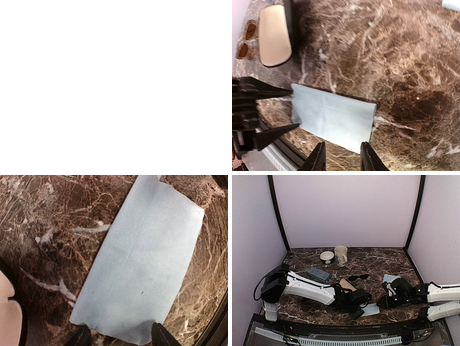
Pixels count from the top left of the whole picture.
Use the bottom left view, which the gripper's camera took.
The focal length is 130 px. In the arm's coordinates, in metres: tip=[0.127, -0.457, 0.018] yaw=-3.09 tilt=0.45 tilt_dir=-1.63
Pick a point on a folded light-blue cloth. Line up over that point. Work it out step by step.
Folded light-blue cloth: at (141, 260)
Going straight down, the gripper lands at: (121, 328)
Error right in the picture ~ 0.016 m
Error up in the picture ~ 0.053 m
Picture right, in the arm's axes = (cos(yaw), sin(yaw)) = (cos(-3.09), sin(-3.09)) = (-0.999, -0.052)
Picture up, in the arm's axes = (-sin(yaw), cos(yaw)) = (0.052, -0.999)
Move = error right * picture right + error up * picture up = 0.016 * (-0.999, -0.052) + 0.053 * (0.052, -0.999) = (-0.013, -0.054) m
Target = tip + move = (0.127, -0.457) + (-0.013, -0.054) = (0.114, -0.511) m
Distance to move = sqrt((-0.013)**2 + (-0.054)**2) = 0.056 m
Lined up to begin with (within 0.02 m)? 0.056 >= 0.02, so no
